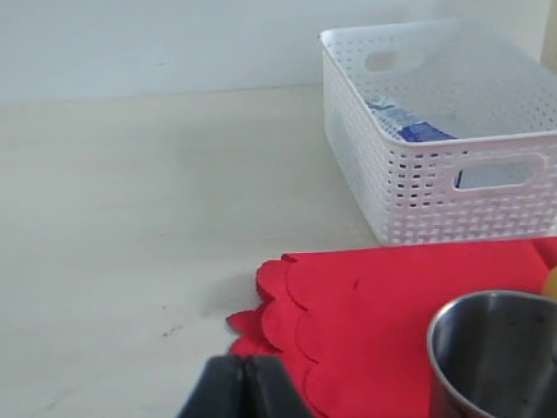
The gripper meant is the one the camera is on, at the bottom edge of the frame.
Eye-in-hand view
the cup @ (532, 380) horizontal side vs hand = Right
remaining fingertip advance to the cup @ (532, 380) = 146 millimeters
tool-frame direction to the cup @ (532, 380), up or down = Down
